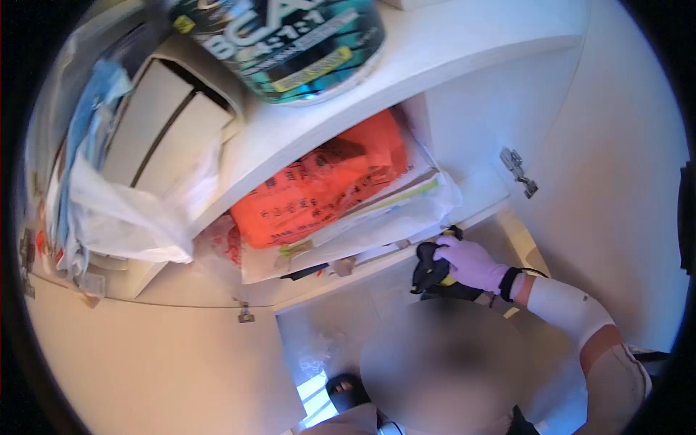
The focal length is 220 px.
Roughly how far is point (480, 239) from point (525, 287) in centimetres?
27.8

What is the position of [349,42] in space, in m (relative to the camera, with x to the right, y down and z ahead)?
(-0.003, -0.085, 0.082)

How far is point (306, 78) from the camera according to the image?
9.2 cm

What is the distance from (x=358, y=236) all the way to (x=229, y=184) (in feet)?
1.037

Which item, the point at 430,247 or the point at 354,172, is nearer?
the point at 354,172

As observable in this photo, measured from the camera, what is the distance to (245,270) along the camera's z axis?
0.463 meters

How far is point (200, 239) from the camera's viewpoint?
0.400m

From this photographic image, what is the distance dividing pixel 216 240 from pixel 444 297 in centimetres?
57.2

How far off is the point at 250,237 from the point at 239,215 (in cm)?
4.9

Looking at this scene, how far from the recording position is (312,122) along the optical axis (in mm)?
120

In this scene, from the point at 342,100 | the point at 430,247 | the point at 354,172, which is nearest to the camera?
the point at 342,100

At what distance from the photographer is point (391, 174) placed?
13.69 inches

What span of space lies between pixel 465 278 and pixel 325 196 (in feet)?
1.040

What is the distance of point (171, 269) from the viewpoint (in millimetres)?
374

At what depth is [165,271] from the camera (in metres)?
0.368

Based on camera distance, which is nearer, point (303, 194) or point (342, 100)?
point (342, 100)

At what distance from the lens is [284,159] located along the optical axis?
0.435 feet

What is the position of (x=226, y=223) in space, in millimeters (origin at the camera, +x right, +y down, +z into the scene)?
(-279, 10, 425)

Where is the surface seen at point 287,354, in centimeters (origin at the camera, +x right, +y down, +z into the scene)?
(-22.0, 43.4, 59.2)

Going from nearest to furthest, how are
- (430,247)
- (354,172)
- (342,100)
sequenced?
(342,100)
(354,172)
(430,247)

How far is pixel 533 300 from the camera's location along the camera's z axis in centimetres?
27.5

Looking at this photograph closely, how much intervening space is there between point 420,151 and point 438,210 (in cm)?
11.2
